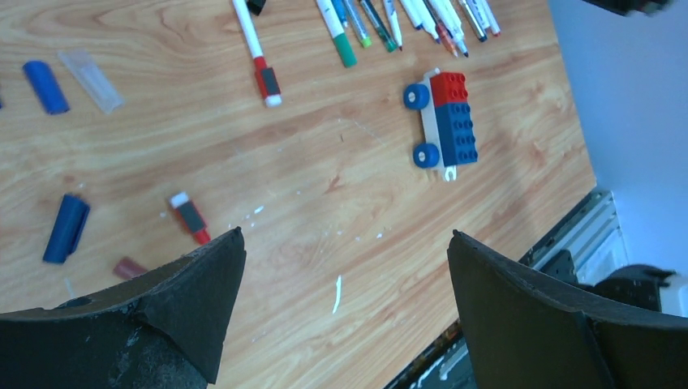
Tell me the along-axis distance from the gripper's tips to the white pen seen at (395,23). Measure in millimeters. Approx. 298 millimeters.
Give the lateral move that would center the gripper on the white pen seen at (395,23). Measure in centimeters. Right: 4.8 centimeters.
